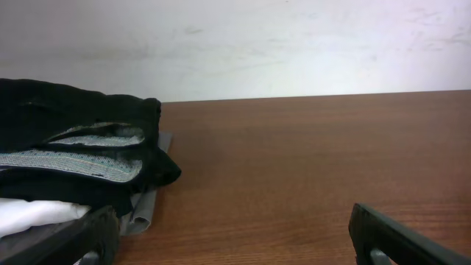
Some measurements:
lateral correction for the cloth at (23, 214) ... left
the cloth at (23, 214) camera range (mm) ... 227
